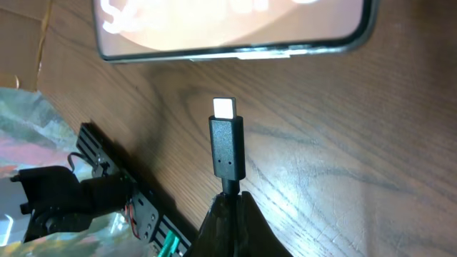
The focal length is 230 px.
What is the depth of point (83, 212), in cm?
31.4
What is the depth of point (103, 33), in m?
0.07
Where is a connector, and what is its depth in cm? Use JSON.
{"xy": [226, 122], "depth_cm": 8.8}
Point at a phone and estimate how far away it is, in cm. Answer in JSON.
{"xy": [150, 29], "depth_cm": 6.1}
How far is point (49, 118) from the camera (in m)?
0.82
